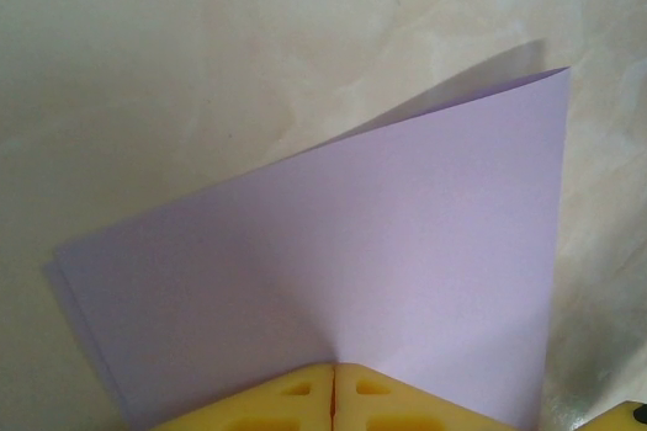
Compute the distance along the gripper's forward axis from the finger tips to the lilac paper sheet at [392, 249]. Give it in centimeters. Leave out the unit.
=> 1.1
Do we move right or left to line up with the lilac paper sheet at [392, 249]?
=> right
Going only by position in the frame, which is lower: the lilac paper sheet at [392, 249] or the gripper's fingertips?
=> the gripper's fingertips
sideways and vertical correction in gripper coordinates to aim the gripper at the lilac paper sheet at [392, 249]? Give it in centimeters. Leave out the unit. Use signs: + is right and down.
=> (1.1, -2.5)
